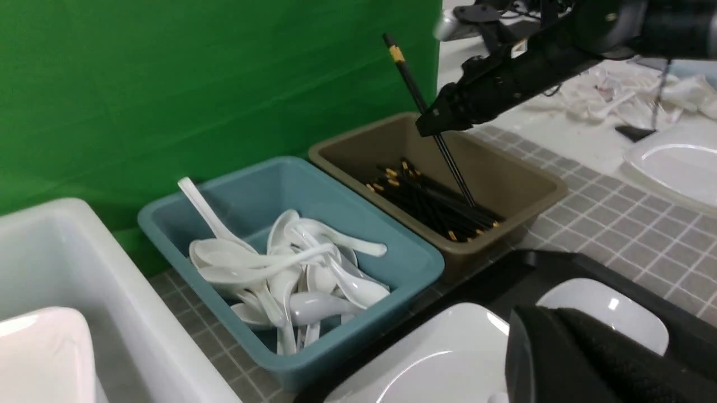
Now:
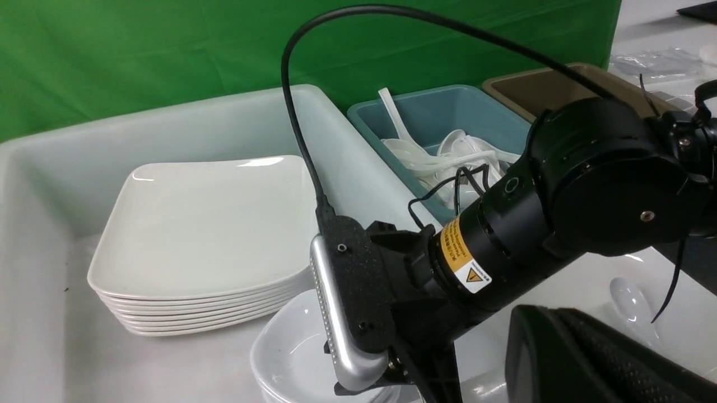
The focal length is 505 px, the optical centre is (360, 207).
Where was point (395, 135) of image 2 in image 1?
[210, 233]
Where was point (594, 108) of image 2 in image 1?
moved
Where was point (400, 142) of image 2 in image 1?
[218, 242]
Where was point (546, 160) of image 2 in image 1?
moved
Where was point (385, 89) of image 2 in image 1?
[186, 179]
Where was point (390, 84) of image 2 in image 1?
[192, 172]
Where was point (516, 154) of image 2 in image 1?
[357, 239]
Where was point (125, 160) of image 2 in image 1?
out of view
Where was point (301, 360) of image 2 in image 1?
out of view
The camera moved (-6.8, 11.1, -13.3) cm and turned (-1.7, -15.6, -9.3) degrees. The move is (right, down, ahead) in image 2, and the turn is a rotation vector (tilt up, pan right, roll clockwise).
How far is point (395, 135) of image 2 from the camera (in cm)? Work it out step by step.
Match in image 1: (210, 233)
Lens distortion: small
Without the rotation = (210, 233) rotated by (1.7, 15.6, 9.3) degrees = (350, 205)
Disparity in y = 205 - 135 = 70 px
Pixels from centre = 205 - 207 = -2 px
Depth = (focal length * move down - pixels from centre * move ahead) / disparity = (505 * 11.1 - (-2) * (-13.3)) / 70 = (5605.5 - 26.6) / 70 = 5578.9 / 70 = 79.7 cm
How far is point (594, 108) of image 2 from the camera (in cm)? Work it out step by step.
Match in image 1: it moved, so can't triangulate
Depth: about 23.7 cm
